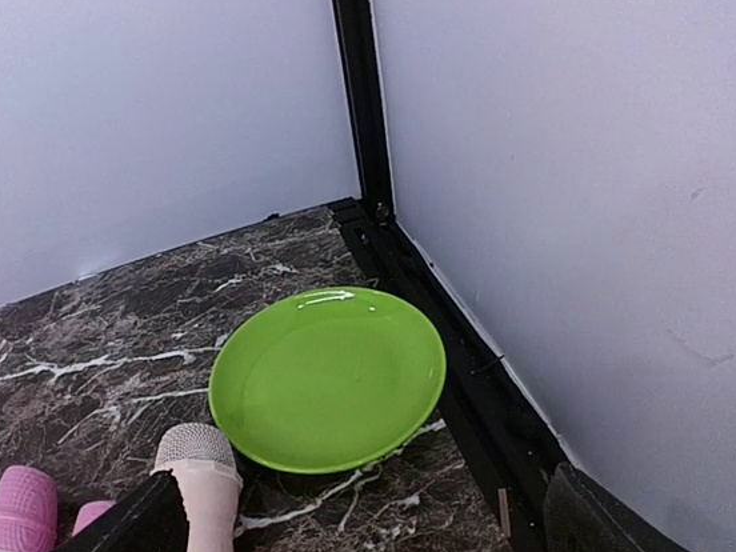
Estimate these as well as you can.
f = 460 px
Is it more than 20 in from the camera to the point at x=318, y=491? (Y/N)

N

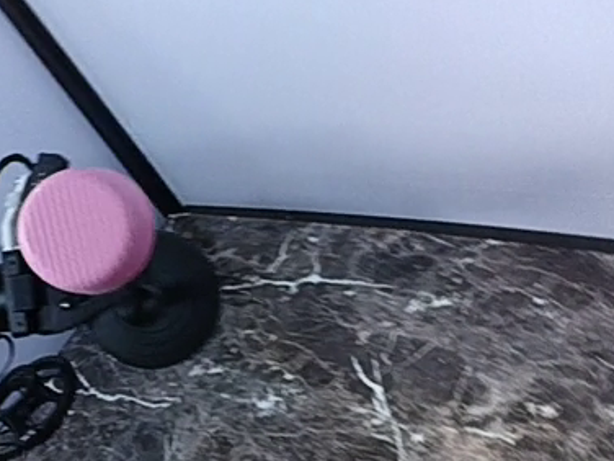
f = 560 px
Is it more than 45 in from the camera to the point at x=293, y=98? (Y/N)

N

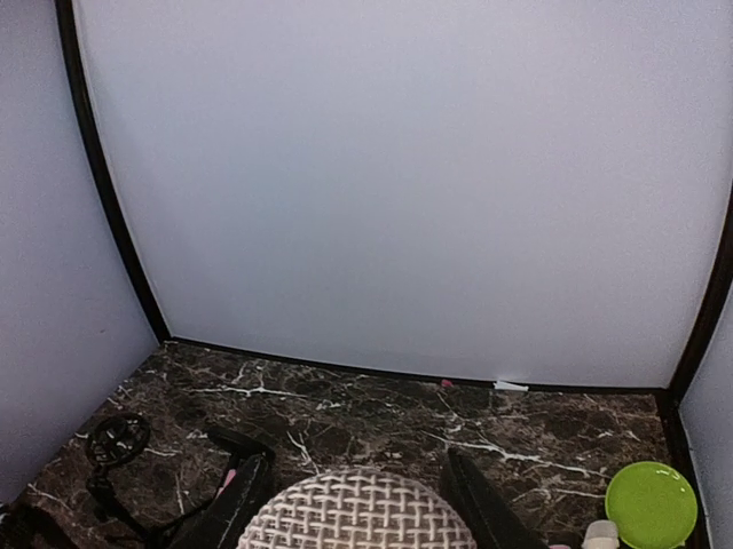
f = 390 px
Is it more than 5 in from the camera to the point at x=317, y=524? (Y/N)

N

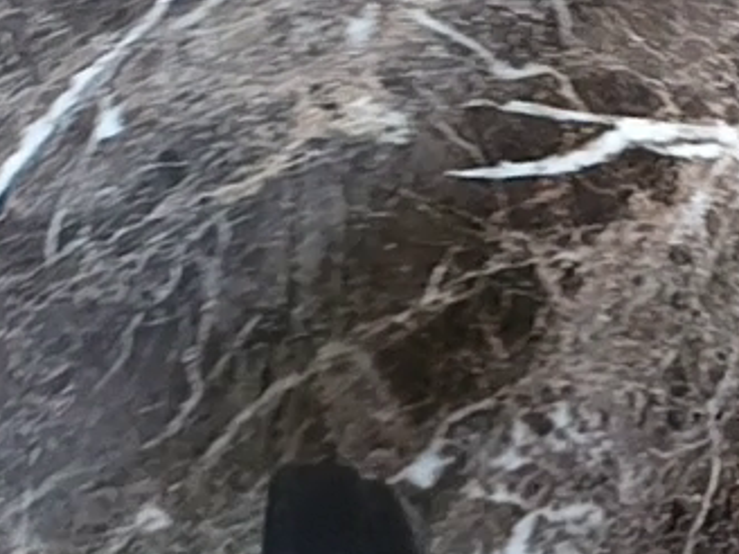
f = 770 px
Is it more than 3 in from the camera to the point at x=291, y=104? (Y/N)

Y

